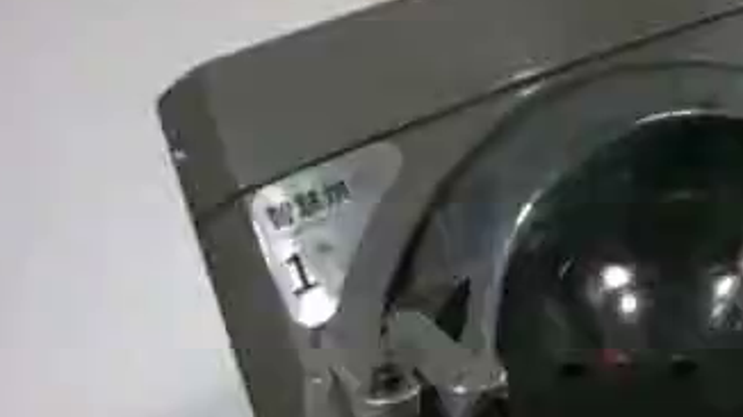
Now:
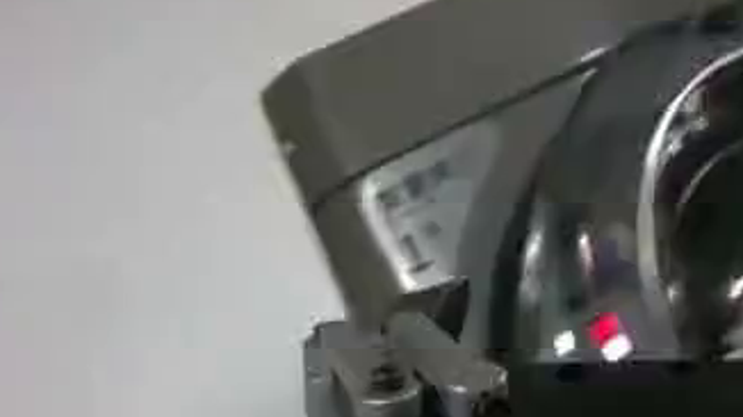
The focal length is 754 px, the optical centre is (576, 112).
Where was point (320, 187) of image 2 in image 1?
[208, 200]
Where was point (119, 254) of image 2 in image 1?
[5, 254]
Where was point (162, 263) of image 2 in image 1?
[52, 266]
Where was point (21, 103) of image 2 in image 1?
out of view
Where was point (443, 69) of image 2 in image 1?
[350, 86]
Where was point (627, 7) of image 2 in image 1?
[544, 38]
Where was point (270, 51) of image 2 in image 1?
[191, 52]
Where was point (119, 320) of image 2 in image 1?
out of view
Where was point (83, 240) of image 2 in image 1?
out of view
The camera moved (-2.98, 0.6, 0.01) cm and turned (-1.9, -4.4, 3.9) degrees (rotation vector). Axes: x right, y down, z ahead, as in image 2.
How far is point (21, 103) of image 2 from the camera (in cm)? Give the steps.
Match in image 1: out of view, so can't triangulate
Depth by eye ≈ 149.7 cm
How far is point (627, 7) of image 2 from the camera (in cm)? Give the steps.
Match in image 1: (544, 38)
Lens distortion: small
Corrected for the turn = (544, 38) rotated by (1.9, 4.4, -3.9) degrees = (596, 13)
Shift in x = 596 − 627 = -31 px
Pixels from centre = 596 − 576 = 20 px
Depth = (focal length × move right − pixels from centre × move ahead) / shift = (754 × (-2.98) − 20 × 0.01) / (-31) = (-2246.92 − 0.2) / (-31) = -2247.12 / (-31) = 72.5 cm
